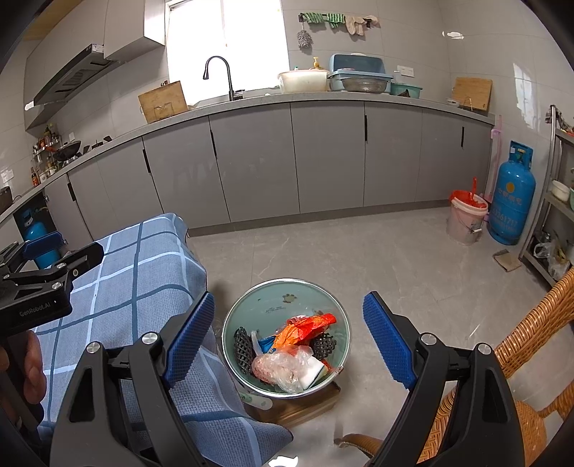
Query: Ranking the pink bucket near (466, 216) and the round green bin near (276, 305) by distance from the camera, which comes out farther?
Result: The pink bucket.
Query: Determine whether the wooden board near (305, 406) is positioned farther from the camera than the orange wrapper near (305, 327).
Result: Yep.
Query: What's the 3D distance the round green bin near (276, 305) to the pink bucket near (466, 216)? Round it.
Result: 115 cm.
